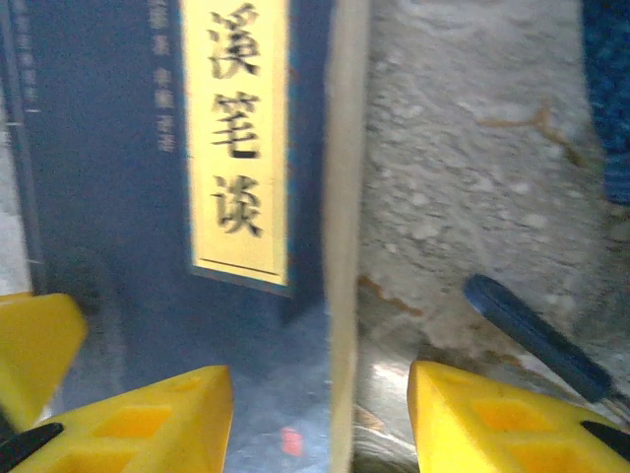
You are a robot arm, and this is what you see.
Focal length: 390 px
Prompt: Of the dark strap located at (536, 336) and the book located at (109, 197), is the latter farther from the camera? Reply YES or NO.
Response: YES

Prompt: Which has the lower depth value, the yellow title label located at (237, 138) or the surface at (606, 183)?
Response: the surface at (606, 183)

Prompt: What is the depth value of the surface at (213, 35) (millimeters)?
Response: 95 mm

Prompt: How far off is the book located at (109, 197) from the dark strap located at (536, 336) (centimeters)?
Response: 12.3 cm

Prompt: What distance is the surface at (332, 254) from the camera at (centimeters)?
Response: 9.6 cm

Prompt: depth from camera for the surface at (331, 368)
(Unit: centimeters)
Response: 10.3 cm

